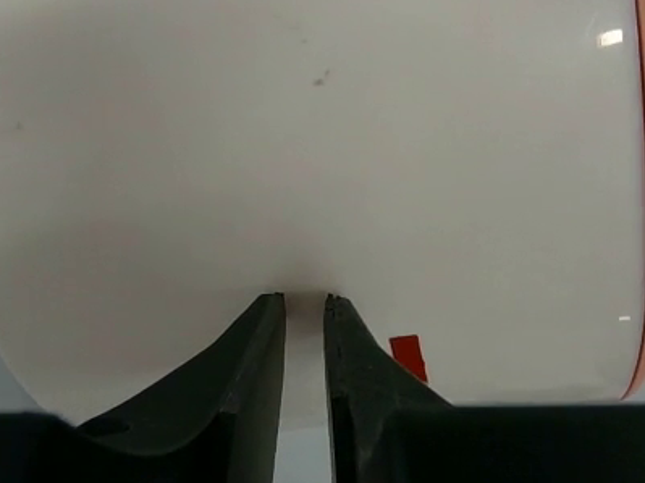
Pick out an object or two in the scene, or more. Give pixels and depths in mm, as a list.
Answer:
- cream wall (290, 88): 131 mm

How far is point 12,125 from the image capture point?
0.144 meters

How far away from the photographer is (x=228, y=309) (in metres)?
0.154

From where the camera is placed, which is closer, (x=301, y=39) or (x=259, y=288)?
(x=301, y=39)

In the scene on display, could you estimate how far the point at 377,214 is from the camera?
0.138 m

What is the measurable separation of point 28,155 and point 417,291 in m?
0.095

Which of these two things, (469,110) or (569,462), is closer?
(569,462)

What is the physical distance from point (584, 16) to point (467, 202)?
42 millimetres

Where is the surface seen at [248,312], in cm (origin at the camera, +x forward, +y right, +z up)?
(13.1, -1.5, -1.5)

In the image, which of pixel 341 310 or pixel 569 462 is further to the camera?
pixel 341 310

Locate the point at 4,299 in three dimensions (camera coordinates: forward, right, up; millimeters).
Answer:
(161, -81, -15)

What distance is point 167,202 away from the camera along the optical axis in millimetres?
144

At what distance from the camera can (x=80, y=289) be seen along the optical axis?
0.157 m

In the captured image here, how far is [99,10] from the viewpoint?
0.448 ft

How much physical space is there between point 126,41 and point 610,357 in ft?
0.433

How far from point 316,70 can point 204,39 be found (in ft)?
0.081

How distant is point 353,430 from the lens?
0.075 metres

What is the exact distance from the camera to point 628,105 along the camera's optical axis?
0.401 feet
